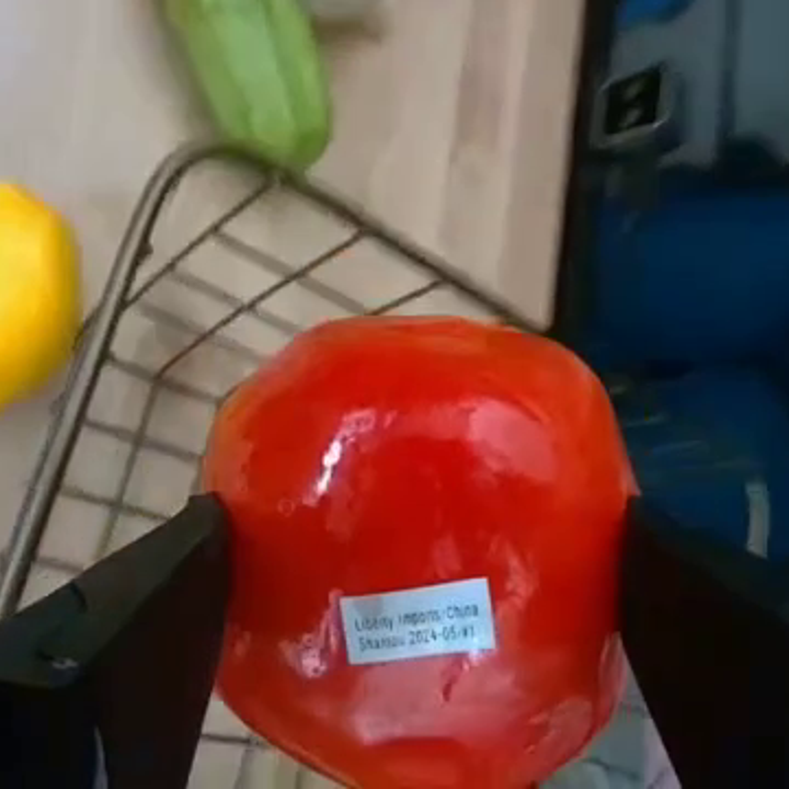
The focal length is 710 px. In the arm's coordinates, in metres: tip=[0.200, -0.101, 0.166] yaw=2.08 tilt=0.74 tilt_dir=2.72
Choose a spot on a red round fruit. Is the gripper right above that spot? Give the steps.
Red round fruit: pixel (415, 538)
Where the gripper would land: (401, 525)
Error right in the picture ~ -0.006 m
Error up in the picture ~ 0.000 m
Picture right, in the arm's axes = (cos(yaw), sin(yaw)) = (cos(2.08), sin(2.08)) = (-0.487, 0.873)
Picture up, in the arm's axes = (-sin(yaw), cos(yaw)) = (-0.873, -0.487)
Move = error right * picture right + error up * picture up = -0.006 * (-0.487, 0.873) + 0.000 * (-0.873, -0.487) = (0.003, -0.005) m
Goal = tip + move = (0.200, -0.101) + (0.003, -0.005) = (0.203, -0.106) m
Length of the move = sqrt(0.003**2 + (-0.005)**2) = 0.006 m
Lined up (within 0.02 m)? 0.006 < 0.02, so yes
